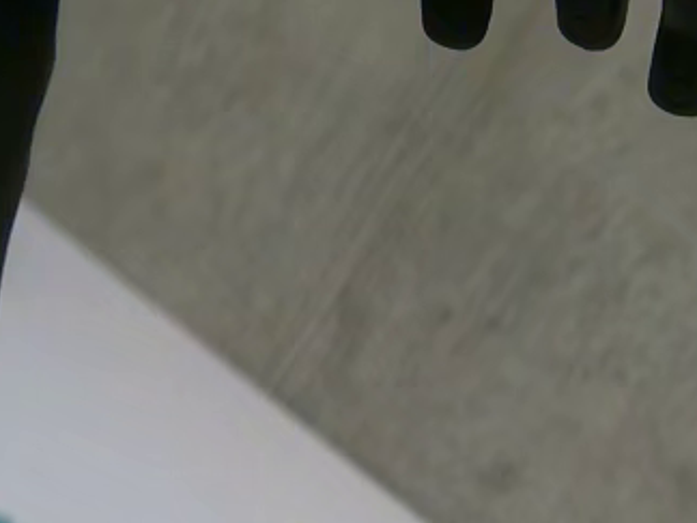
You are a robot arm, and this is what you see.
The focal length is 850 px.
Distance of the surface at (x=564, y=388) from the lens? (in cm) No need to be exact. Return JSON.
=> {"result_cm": 64}
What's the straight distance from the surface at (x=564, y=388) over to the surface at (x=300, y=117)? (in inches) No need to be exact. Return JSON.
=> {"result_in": 13}
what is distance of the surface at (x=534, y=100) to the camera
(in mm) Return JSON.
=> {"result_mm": 660}
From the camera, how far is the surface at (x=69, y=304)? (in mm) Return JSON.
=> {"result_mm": 704}
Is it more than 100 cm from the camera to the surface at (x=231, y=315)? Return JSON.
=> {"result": false}
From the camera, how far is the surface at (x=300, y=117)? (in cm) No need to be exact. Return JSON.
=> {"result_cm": 74}
